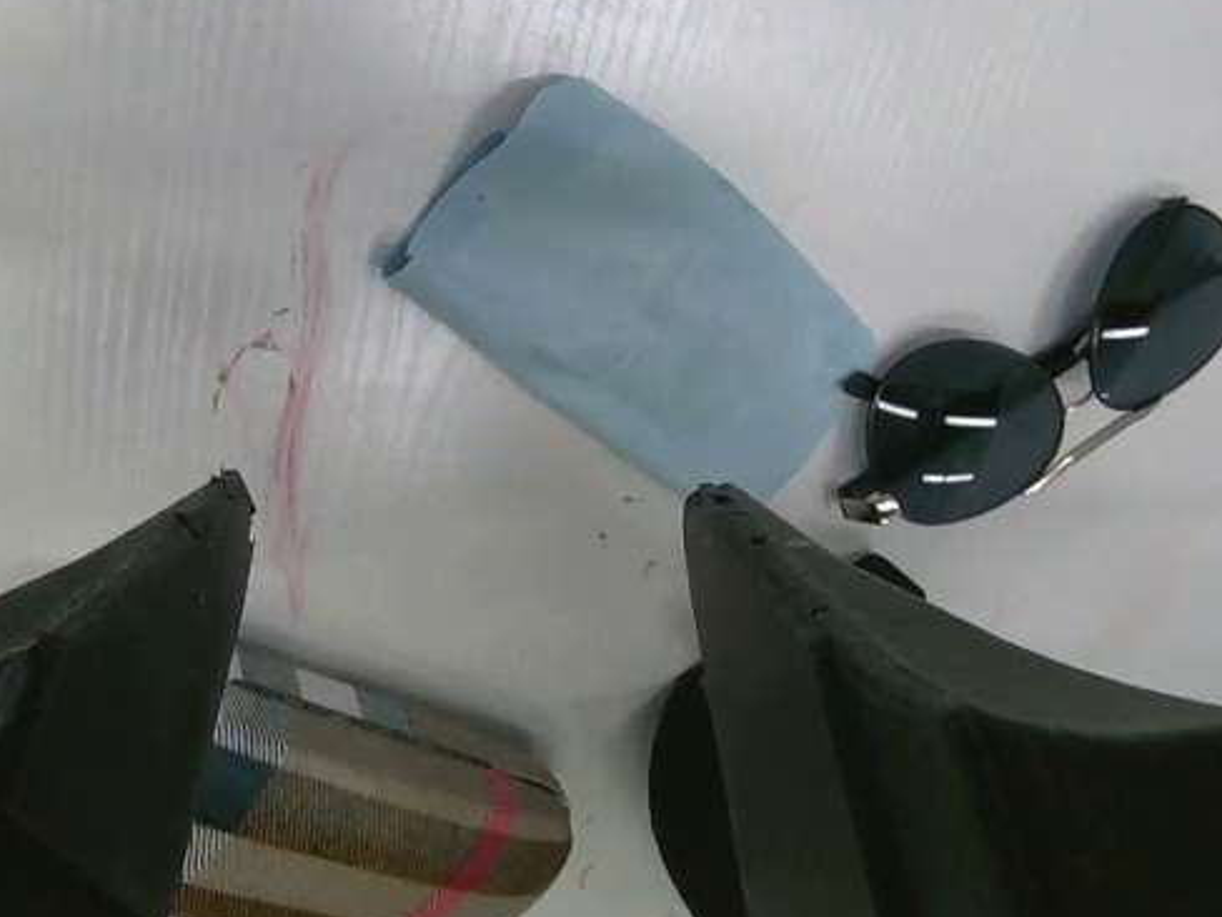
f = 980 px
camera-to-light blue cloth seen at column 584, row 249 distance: 22.9 centimetres
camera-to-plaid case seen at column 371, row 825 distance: 22.7 centimetres
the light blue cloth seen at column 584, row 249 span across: 6.8 centimetres
